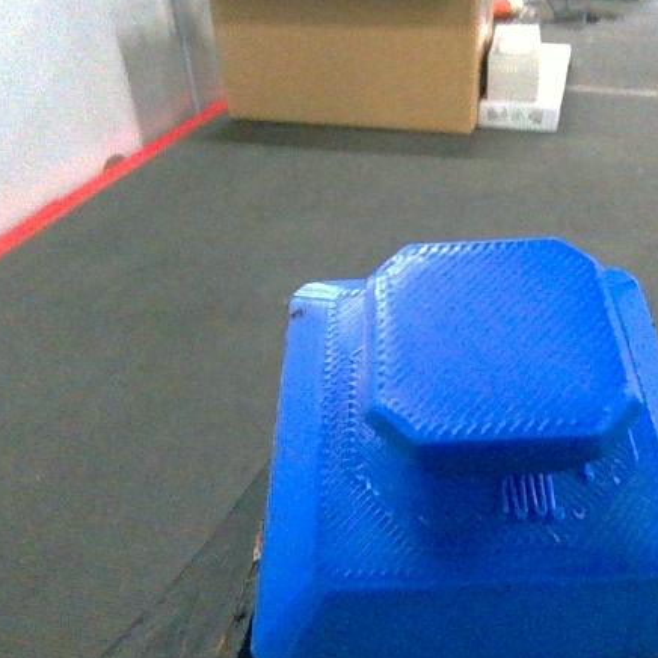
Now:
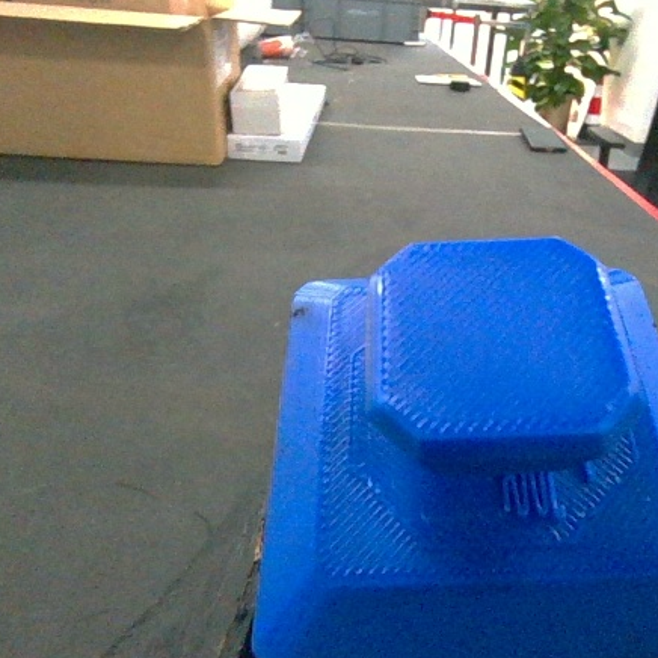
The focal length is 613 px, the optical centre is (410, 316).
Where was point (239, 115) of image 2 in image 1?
[494, 80]
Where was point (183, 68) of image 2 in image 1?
[446, 30]
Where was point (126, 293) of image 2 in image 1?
hidden
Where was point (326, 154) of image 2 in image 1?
[583, 123]
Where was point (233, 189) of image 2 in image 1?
[490, 160]
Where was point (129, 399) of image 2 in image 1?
hidden
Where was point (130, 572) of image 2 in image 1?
hidden
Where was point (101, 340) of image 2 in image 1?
hidden
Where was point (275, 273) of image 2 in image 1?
hidden
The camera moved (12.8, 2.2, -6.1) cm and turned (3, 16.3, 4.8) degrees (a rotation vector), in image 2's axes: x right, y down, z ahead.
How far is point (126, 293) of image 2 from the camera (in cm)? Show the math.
In image 1: hidden, so can't triangulate
Depth by eye ≈ 70.1 cm
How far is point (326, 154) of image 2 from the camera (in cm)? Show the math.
In image 1: (583, 123)
Lens distortion: small
Corrected for the turn = (583, 123) rotated by (-3, -16.3, -4.8) degrees = (389, 158)
Disparity in x = 389 − 326 = 63 px
Pixels from centre = 389 − 410 = -21 px
Depth = (focal length × move right − pixels from centre × move ahead) / disparity = (613 × 12.8 − (-21) × (-6.1)) / 63 = (7846.4 − 128.1) / 63 = 7718.3 / 63 = 122.5 cm
